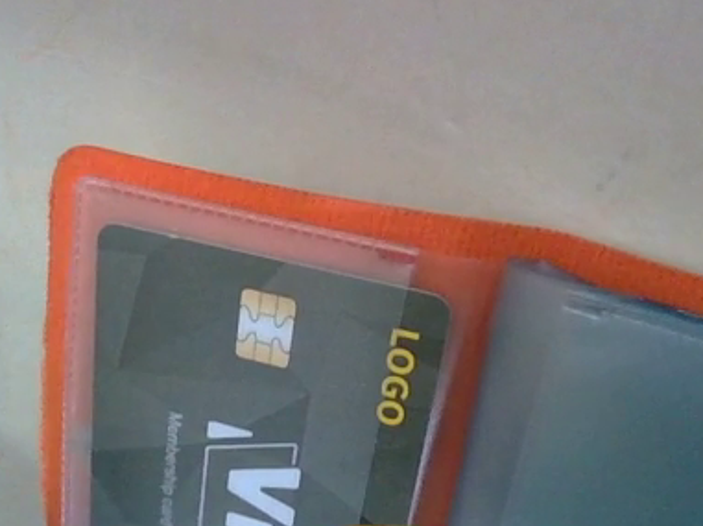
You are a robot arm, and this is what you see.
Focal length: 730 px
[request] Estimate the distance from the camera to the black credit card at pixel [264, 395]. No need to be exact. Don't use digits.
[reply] Twelve centimetres
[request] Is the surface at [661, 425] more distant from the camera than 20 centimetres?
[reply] Nope
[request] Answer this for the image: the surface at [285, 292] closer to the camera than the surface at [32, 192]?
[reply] Yep
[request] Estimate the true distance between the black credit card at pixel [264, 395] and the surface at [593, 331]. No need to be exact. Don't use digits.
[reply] Five centimetres
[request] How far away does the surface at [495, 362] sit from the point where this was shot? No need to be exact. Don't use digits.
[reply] Ten centimetres
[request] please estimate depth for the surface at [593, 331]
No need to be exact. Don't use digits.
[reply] Ten centimetres
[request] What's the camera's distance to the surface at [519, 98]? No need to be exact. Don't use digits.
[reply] Ten centimetres
